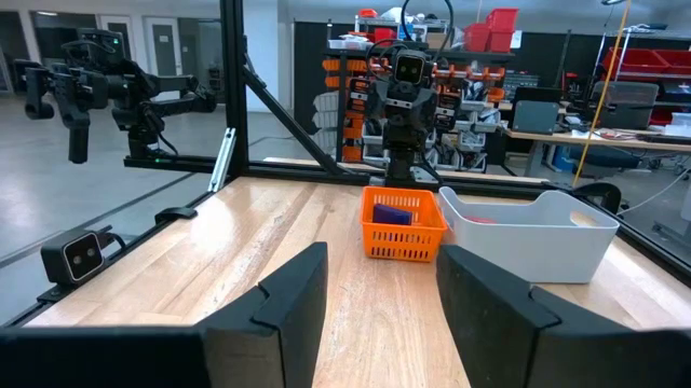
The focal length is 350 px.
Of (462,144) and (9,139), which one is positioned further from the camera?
(9,139)

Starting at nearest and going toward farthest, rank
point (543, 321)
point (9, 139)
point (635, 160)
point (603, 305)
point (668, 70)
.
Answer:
point (543, 321), point (603, 305), point (635, 160), point (668, 70), point (9, 139)

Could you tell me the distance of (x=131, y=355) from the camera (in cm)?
3.5

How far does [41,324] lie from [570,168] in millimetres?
3894

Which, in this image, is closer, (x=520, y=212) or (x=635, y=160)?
(x=520, y=212)

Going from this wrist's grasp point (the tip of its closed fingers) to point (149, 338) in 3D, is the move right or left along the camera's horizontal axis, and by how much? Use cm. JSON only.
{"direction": "left", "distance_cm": 3.0}

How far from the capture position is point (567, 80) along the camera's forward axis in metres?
3.460

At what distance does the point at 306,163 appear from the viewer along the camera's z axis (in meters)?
0.813

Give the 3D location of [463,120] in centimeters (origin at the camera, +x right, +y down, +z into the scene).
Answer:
(72.9, -47.3, 219.1)

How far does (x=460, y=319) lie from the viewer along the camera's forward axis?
86 mm

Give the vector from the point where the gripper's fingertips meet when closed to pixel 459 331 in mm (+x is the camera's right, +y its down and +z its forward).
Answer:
(17, 16, -22)

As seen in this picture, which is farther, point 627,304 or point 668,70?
point 668,70

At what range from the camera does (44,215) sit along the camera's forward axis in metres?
2.324

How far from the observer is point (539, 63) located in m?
3.530

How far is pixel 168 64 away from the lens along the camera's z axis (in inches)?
186.43

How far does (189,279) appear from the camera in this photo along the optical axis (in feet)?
1.304

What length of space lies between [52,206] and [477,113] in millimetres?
2975

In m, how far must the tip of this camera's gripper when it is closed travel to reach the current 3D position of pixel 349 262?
0.349

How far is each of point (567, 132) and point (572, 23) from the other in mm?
2408

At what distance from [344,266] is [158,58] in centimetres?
534.7

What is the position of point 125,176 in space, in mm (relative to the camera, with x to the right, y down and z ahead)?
(-1982, -169, 3078)

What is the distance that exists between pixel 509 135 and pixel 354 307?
199.2 cm

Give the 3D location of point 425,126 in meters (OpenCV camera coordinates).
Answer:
(0.139, -0.122, 0.621)

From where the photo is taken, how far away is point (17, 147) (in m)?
3.615

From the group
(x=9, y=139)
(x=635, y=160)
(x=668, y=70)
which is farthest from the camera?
(x=9, y=139)

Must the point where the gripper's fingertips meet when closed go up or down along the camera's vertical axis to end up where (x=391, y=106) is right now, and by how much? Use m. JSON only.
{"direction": "up", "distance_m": 0.167}

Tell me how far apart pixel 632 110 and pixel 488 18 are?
5.010 ft
